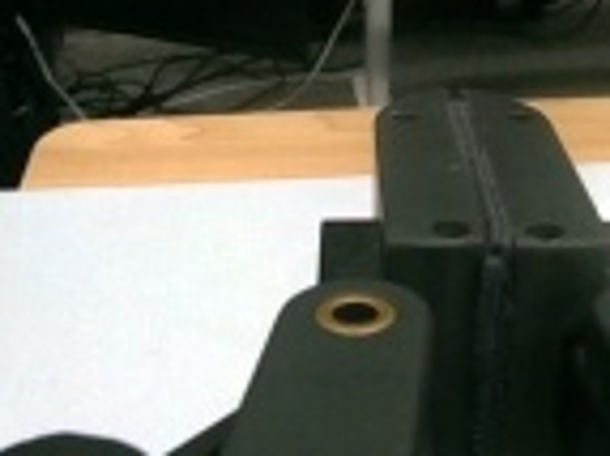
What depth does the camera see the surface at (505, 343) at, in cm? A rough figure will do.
8 cm
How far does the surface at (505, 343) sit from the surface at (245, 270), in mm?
288 mm
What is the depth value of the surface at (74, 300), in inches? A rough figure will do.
14 in
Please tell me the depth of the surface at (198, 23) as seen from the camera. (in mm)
1869 mm
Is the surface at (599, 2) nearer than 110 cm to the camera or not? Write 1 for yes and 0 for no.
0
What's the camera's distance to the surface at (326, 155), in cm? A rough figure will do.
48 cm
